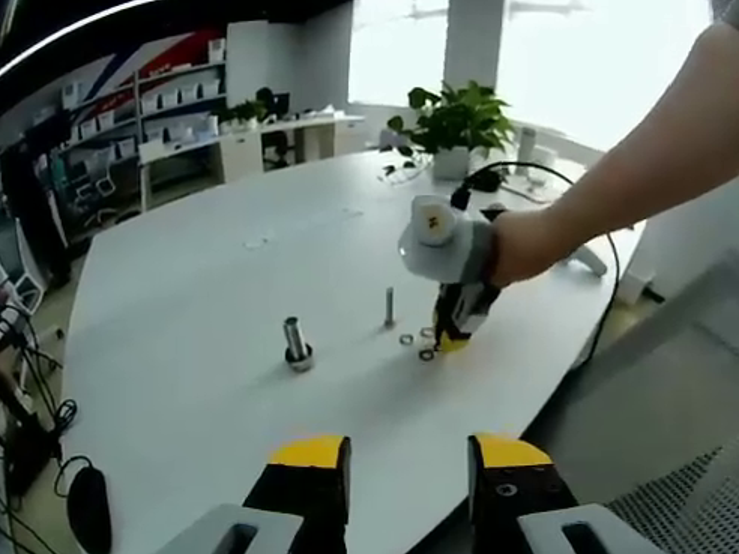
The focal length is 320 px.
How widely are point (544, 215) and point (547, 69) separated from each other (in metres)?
2.81

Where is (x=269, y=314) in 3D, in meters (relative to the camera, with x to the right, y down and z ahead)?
(-0.148, 0.053, 0.452)

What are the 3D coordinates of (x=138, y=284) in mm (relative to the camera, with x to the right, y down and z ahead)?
(-481, 6, 534)

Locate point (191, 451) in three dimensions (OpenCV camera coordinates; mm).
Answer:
(-196, 179, 264)

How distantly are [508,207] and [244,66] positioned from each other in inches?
221.46

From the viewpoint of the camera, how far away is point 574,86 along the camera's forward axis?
1882mm

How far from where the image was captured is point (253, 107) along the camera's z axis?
3.01 metres

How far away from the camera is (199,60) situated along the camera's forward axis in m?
3.89

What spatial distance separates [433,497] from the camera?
230 millimetres

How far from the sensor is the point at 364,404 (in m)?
0.32

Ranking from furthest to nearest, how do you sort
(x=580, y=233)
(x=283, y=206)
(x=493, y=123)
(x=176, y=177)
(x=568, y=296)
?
1. (x=176, y=177)
2. (x=493, y=123)
3. (x=283, y=206)
4. (x=568, y=296)
5. (x=580, y=233)

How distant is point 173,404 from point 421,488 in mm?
298

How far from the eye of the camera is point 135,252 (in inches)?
25.75

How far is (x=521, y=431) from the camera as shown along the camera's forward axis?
0.912 ft

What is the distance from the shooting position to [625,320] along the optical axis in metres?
1.66

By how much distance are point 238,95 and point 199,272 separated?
549.5 cm

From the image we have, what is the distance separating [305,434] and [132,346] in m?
0.33

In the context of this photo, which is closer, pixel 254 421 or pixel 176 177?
pixel 254 421

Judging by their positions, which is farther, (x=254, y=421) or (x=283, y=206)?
(x=283, y=206)

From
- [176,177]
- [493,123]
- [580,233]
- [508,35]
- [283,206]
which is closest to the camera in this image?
[580,233]

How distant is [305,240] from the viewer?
2.124 ft

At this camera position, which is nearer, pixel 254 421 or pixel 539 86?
pixel 254 421

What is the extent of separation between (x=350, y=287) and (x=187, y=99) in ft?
18.36
